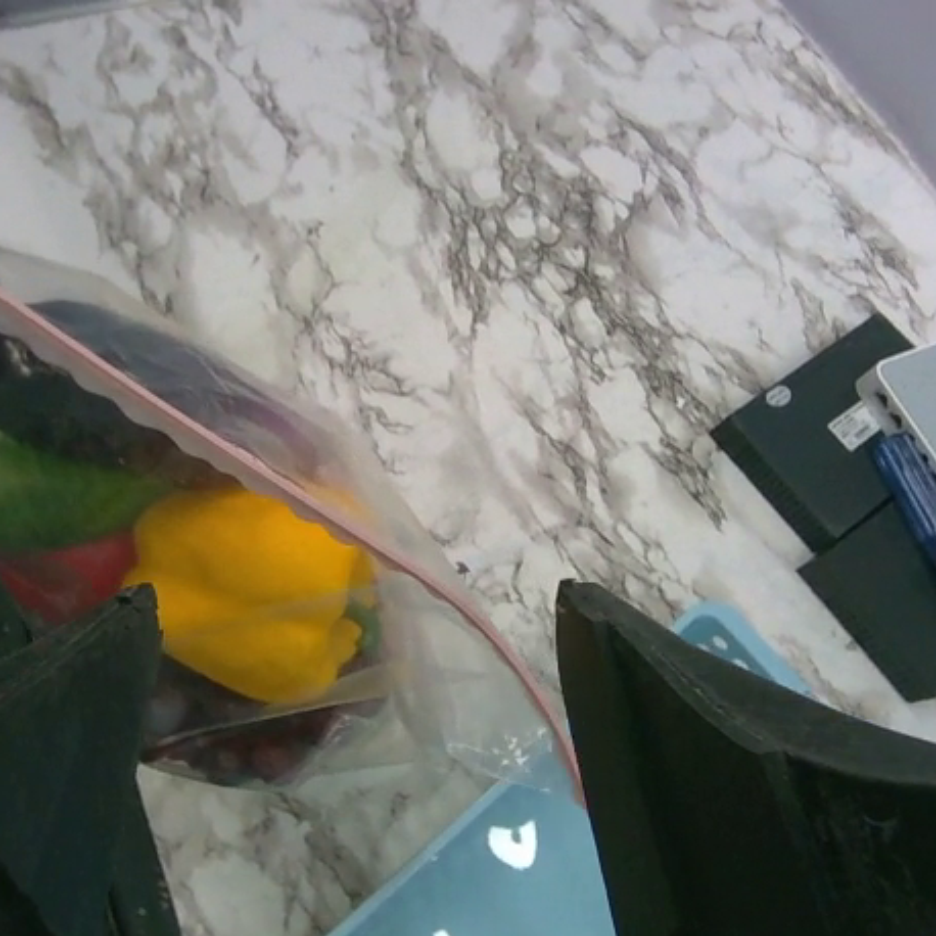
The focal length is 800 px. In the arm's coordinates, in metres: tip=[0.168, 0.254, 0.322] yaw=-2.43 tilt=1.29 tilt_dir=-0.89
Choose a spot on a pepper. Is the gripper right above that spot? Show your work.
Pepper: at (252, 581)
Where the gripper would land: (330, 723)
Error right in the picture ≈ -0.027 m
Error up in the picture ≈ 0.036 m
Picture right, in the arm's axes = (cos(yaw), sin(yaw)) = (cos(-2.43), sin(-2.43)) = (-0.757, -0.653)
Picture up, in the arm's axes = (-sin(yaw), cos(yaw)) = (0.653, -0.757)
Move = error right × picture right + error up × picture up = -0.027 × (-0.757, -0.653) + 0.036 × (0.653, -0.757) = (0.044, -0.010) m
Target = tip + move = (0.168, 0.254) + (0.044, -0.010) = (0.212, 0.244) m
Length of the move = √(0.044² + (-0.010)²) = 0.045 m
Lined up (within 0.02 m)? 0.045 ≥ 0.02, so no
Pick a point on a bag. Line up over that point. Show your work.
Bag: at (70, 438)
Where the gripper would land: (330, 723)
Error right in the picture ≈ -0.075 m
Error up in the picture ≈ 0.061 m
Picture right, in the arm's axes = (cos(yaw), sin(yaw)) = (cos(-2.43), sin(-2.43)) = (-0.757, -0.653)
Picture up, in the arm's axes = (-sin(yaw), cos(yaw)) = (0.653, -0.757)
Move = error right × picture right + error up × picture up = -0.075 × (-0.757, -0.653) + 0.061 × (0.653, -0.757) = (0.097, 0.003) m
Target = tip + move = (0.168, 0.254) + (0.097, 0.003) = (0.265, 0.257) m
Length of the move = √(0.097² + 0.003²) = 0.097 m
Lined up to begin with (within 0.02 m)? 0.097 ≥ 0.02, so no
